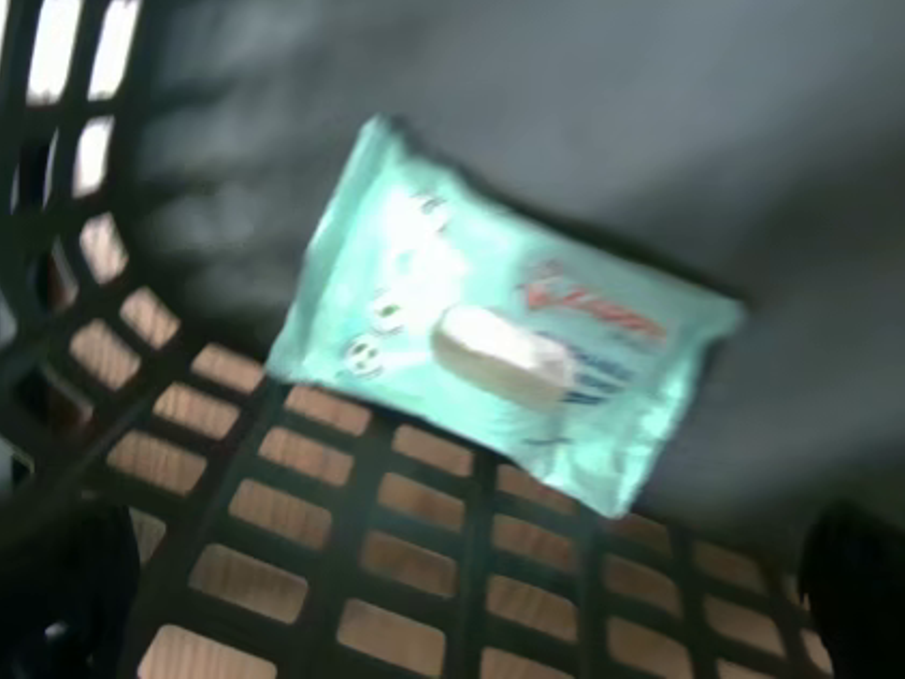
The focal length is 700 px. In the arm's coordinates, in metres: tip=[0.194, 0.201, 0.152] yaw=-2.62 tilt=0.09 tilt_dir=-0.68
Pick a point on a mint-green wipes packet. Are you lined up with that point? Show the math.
Mint-green wipes packet: pixel (504, 338)
Where the gripper would land: (475, 257)
Error right in the picture ≈ 0.009 m
Error up in the picture ≈ -0.022 m
Picture right, in the arm's axes = (cos(yaw), sin(yaw)) = (cos(-2.62), sin(-2.62)) = (-0.867, -0.498)
Picture up, in the arm's axes = (-sin(yaw), cos(yaw)) = (0.498, -0.867)
Move = error right × picture right + error up × picture up = 0.009 × (-0.867, -0.498) + (-0.022) × (0.498, -0.867) = (-0.019, 0.015) m
Goal = tip + move = (0.194, 0.201) + (-0.019, 0.015) = (0.175, 0.216) m
Distance to move = √((-0.019)² + 0.015²) = 0.024 m
Lined up (within 0.02 m)? 0.024 ≥ 0.02, so no
